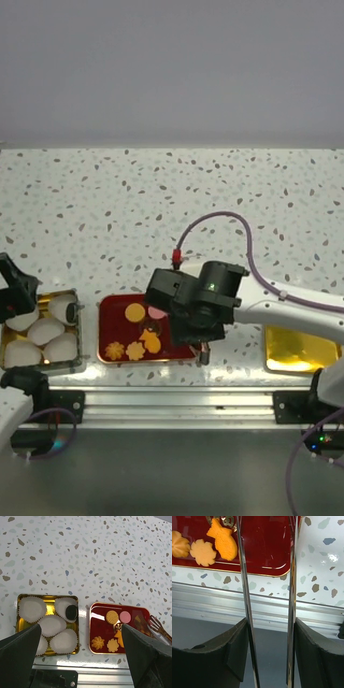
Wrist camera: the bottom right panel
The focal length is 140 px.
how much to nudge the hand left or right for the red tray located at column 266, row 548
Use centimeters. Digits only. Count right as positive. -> -1.0
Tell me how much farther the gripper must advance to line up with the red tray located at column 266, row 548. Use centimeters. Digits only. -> 14.6
